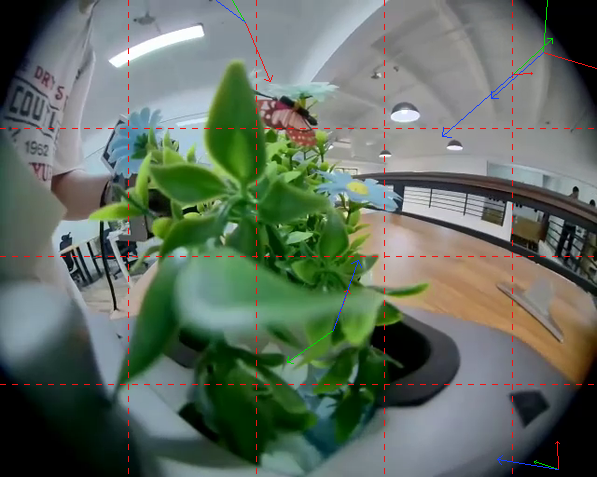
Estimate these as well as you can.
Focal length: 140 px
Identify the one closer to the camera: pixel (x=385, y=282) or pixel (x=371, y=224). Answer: Pixel (x=385, y=282) is closer to the camera.
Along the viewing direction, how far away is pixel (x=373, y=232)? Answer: Estimated at 41.9 cm.
